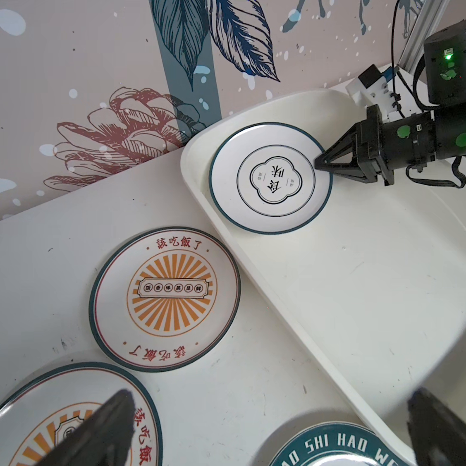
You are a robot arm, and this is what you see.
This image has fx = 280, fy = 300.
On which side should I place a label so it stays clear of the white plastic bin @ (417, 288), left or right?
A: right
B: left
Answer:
B
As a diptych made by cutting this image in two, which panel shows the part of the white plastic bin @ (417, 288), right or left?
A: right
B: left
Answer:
A
